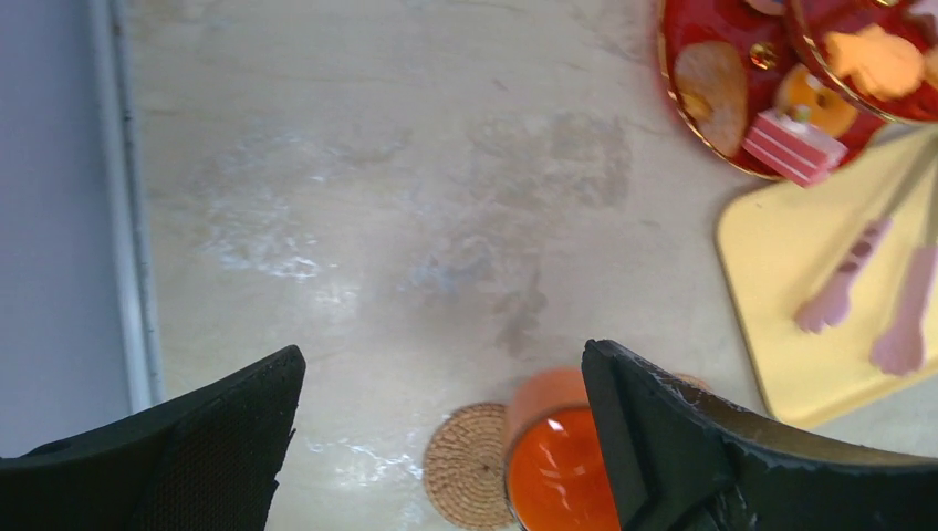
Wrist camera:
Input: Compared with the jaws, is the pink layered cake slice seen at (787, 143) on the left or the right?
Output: Right
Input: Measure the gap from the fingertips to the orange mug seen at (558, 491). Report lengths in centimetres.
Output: 14.8 centimeters
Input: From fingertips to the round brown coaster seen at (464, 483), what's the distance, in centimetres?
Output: 29.0 centimeters
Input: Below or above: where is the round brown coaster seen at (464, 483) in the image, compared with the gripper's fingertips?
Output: Below
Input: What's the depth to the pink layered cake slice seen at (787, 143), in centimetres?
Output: 38.1 centimeters
